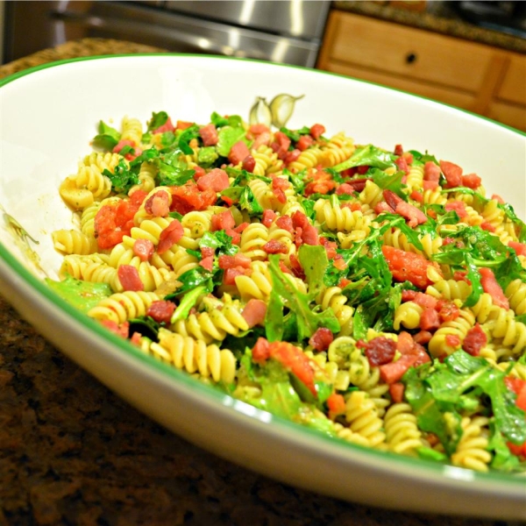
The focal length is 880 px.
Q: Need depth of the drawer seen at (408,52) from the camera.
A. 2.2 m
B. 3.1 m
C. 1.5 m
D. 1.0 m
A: A
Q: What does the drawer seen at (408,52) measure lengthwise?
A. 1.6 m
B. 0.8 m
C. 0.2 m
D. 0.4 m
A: D
